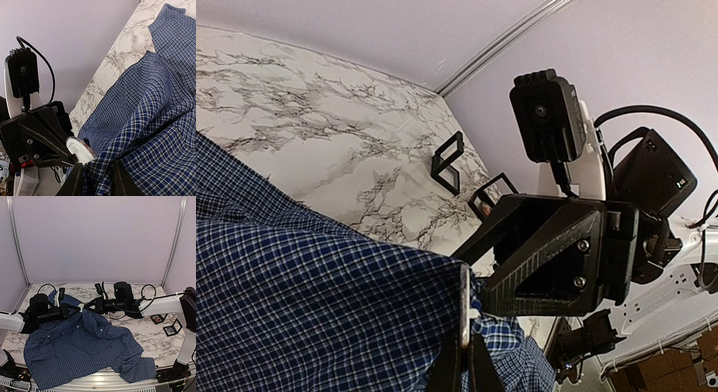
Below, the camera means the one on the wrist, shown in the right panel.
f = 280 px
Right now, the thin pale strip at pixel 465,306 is 1.8cm from the gripper tips.
